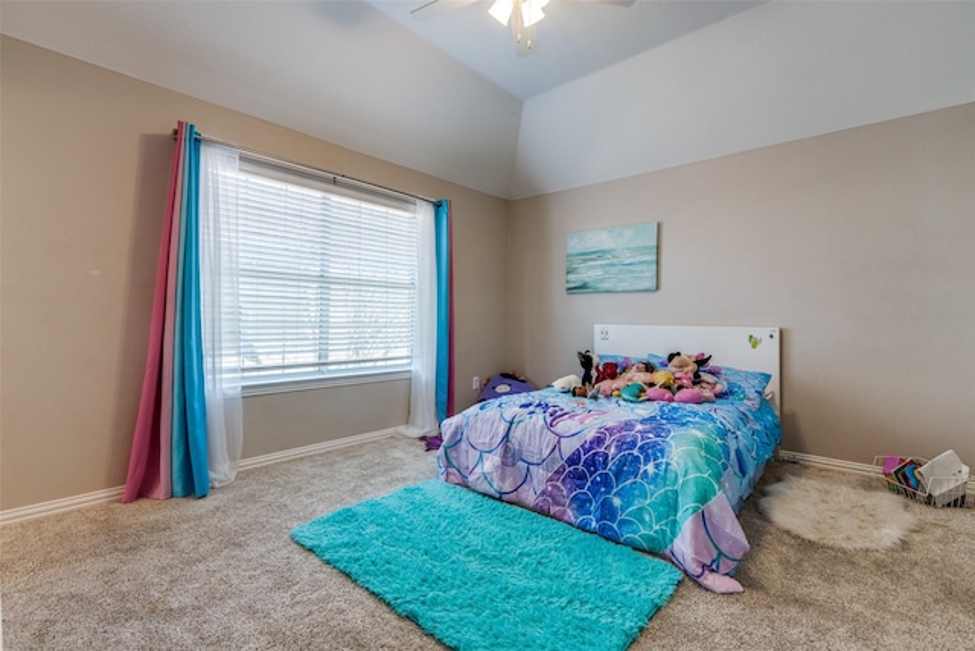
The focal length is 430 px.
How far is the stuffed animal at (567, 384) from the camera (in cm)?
288.4
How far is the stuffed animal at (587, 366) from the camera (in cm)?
336.9
